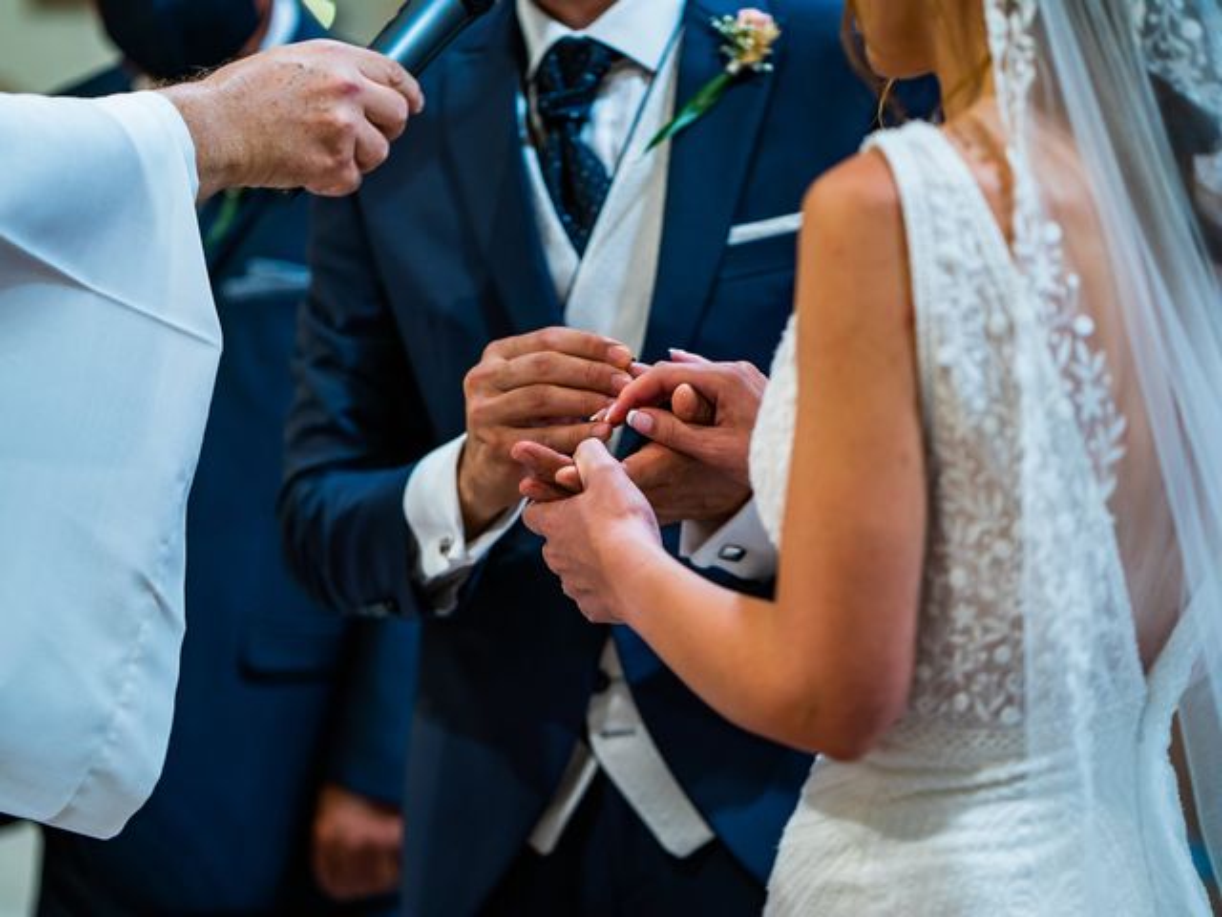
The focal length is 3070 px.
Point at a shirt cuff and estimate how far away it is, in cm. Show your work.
Location: (445, 518)
Endpoints: (434, 449), (453, 577)
Apparent size = sqrt((453 - 434)^2 + (577 - 449)^2) = 129 px
Actual size: about 9.5 cm
Distance = focal length * actual size / apparent size = 3070 * 9.5 / 129 = 226.1 cm
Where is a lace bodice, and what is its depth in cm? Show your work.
Location: (988, 455)
Endpoints: (930, 128), (1022, 725)
Apparent size = sqrt((1022 - 930)^2 + (725 - 128)^2) = 604 px
Actual size: about 34.4 cm
Distance = focal length * actual size / apparent size = 3070 * 34.4 / 604 = 174.8 cm
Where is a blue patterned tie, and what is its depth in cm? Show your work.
Location: (566, 127)
Endpoints: (569, 39), (579, 253)
Apparent size = sqrt((579 - 569)^2 + (253 - 39)^2) = 214 px
Actual size: about 15.8 cm
Distance = focal length * actual size / apparent size = 3070 * 15.8 / 214 = 226.7 cm
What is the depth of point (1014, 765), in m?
1.81
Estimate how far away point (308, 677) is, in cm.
281.2
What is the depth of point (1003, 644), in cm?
178.3
